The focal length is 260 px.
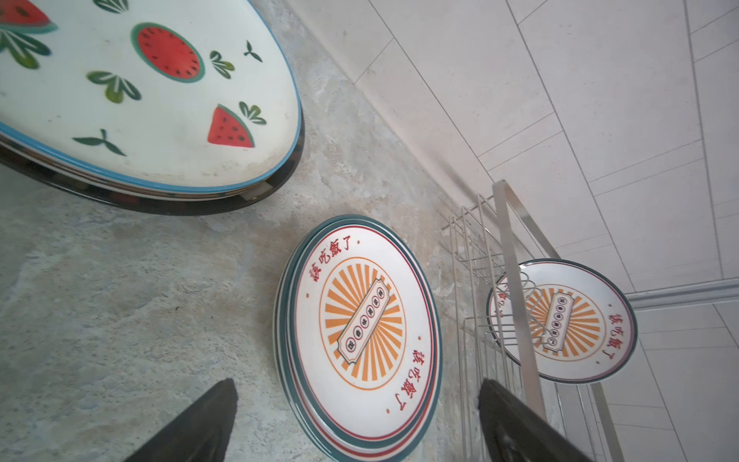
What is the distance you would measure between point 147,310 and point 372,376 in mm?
172

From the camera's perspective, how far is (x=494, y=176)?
49.8 centimetres

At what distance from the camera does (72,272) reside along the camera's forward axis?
0.445 ft

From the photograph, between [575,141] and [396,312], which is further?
[575,141]

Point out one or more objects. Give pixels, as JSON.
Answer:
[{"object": "dark-rimmed plate", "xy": [273, 185]}]

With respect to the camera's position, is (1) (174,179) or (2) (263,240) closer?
(1) (174,179)

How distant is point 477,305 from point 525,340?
203 mm

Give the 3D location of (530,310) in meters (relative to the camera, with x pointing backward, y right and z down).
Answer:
(-0.414, 0.279, 0.097)

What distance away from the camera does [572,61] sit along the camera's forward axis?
346 mm

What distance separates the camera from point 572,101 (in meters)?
0.379

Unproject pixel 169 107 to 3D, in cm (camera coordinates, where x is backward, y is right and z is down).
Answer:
(-16.3, -11.9, -8.2)

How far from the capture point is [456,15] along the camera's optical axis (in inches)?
13.26

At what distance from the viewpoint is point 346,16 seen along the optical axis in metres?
0.361

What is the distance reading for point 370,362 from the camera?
232mm

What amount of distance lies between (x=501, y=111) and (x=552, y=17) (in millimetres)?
111

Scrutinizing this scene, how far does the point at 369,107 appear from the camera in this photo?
39.9 cm

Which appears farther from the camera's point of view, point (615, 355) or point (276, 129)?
point (615, 355)

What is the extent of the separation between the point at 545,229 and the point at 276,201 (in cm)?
59.1
